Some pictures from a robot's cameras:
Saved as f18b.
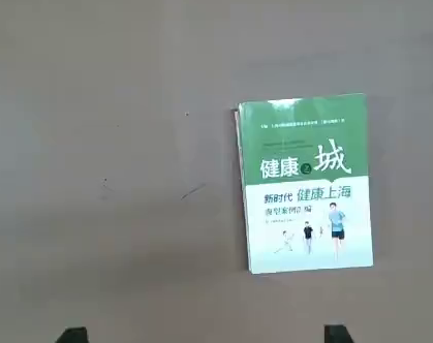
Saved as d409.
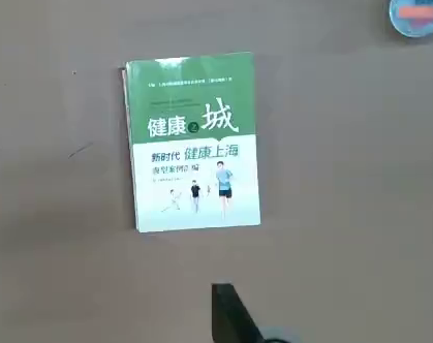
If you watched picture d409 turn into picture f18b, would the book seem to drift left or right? right
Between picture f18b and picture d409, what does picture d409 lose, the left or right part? left
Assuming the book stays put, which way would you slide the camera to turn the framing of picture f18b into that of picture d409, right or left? right
